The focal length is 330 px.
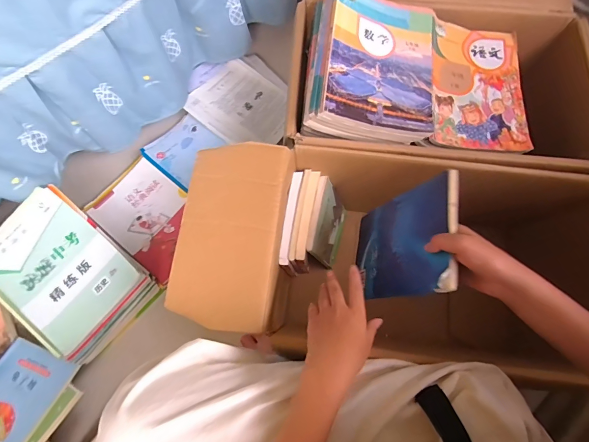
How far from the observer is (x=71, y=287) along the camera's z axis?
67.2 cm

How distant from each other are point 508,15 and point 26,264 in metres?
1.069

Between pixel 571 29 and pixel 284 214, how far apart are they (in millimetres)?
652

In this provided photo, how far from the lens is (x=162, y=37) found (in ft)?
2.313

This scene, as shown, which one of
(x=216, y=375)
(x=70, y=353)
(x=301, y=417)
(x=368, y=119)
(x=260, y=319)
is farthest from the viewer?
(x=70, y=353)

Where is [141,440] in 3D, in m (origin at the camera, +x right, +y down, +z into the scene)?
(-0.147, 0.213, 0.334)

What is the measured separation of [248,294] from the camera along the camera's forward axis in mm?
473

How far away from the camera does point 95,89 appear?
0.676 m

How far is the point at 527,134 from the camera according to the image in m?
0.563

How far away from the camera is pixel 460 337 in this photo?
0.734 metres

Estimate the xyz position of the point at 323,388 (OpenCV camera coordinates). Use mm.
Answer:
(30, 169, 337)

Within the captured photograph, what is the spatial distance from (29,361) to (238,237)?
0.568 m

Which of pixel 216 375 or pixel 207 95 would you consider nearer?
pixel 216 375

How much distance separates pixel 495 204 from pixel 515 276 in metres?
0.401

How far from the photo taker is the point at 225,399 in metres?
0.363

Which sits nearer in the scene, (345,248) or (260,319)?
(260,319)

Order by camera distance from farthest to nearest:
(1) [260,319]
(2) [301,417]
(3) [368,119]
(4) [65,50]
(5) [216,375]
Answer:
(4) [65,50], (3) [368,119], (1) [260,319], (5) [216,375], (2) [301,417]

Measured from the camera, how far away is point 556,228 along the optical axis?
0.579 metres

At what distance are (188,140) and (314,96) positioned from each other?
1.509ft

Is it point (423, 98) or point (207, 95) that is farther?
point (207, 95)

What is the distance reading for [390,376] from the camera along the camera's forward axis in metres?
0.420

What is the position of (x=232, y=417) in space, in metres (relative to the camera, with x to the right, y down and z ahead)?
(-0.064, 0.205, 0.355)

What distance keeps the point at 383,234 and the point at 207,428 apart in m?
0.343
